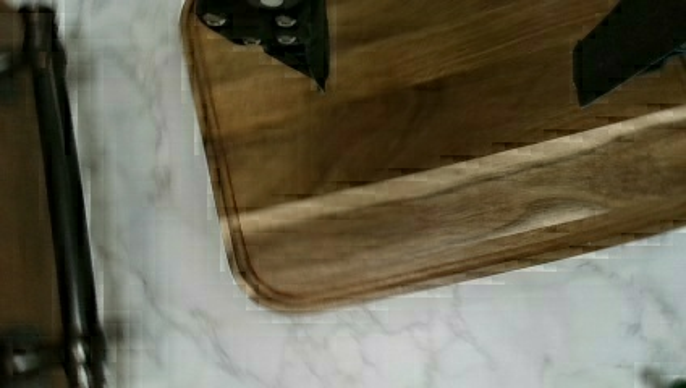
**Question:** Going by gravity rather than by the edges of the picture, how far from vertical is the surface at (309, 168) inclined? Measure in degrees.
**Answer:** 87°

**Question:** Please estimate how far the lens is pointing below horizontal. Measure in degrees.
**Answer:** 80°

